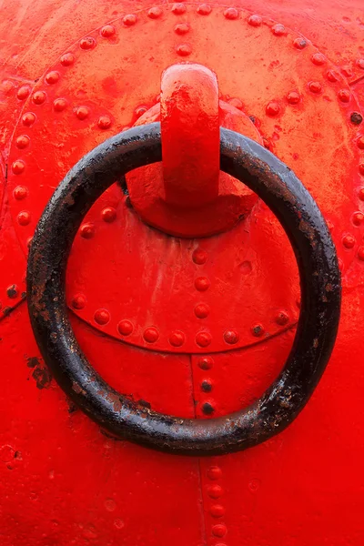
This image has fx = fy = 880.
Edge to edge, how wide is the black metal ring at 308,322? I'd put it at 0.47 meters.
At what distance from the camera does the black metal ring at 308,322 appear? Roughly 1.28 meters.
